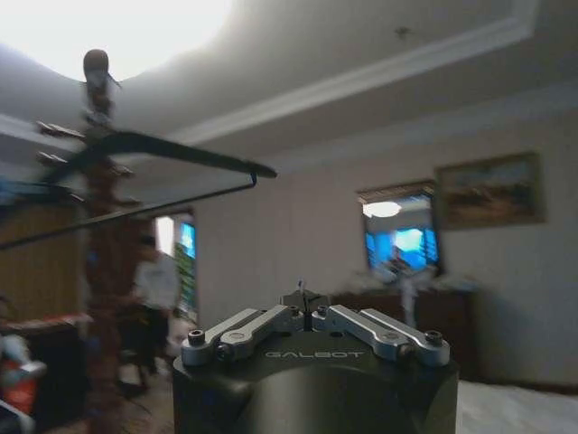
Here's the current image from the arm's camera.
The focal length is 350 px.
Checking point (509, 141) against point (499, 69), the farther from the camera turns out to be point (509, 141).
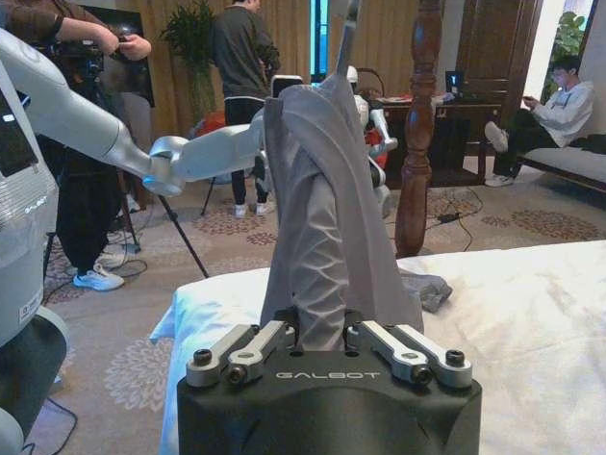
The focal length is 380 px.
Checking point (247, 70) against point (224, 149), the farther from the camera turns out to be point (247, 70).
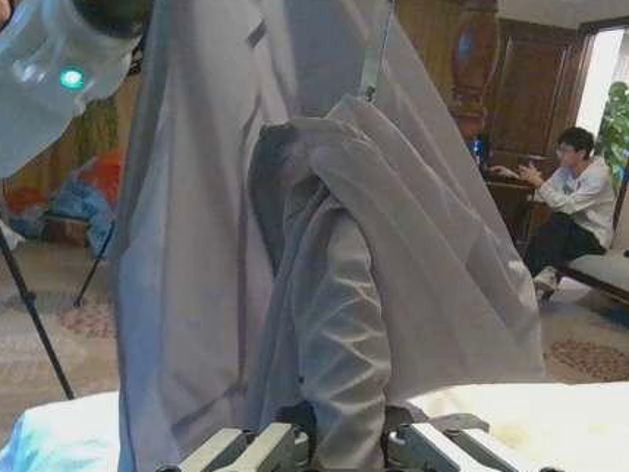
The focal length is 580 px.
Checking point (53, 258) against point (616, 230), the farther from the camera turns out to be point (616, 230).
